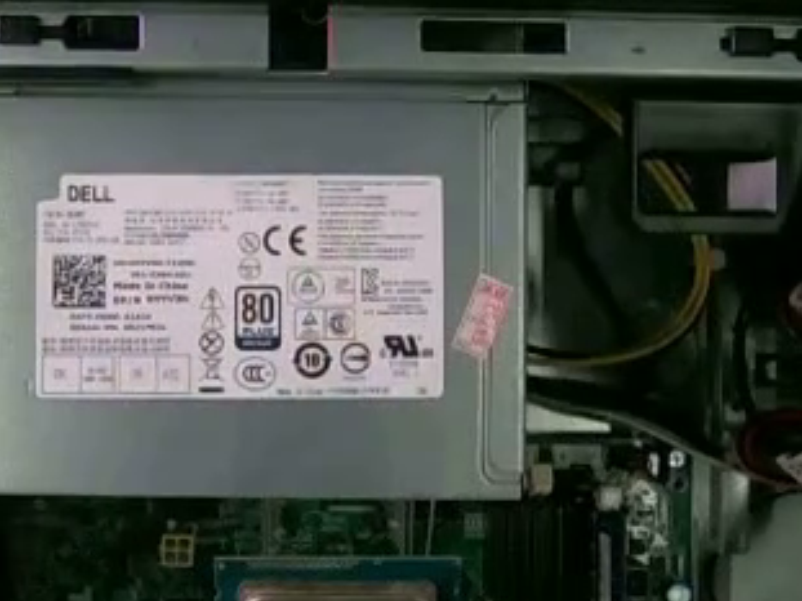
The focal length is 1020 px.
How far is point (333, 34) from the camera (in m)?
0.19
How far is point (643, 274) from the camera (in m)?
0.35
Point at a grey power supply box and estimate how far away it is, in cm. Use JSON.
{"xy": [192, 285], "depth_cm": 19.5}
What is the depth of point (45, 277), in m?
0.19
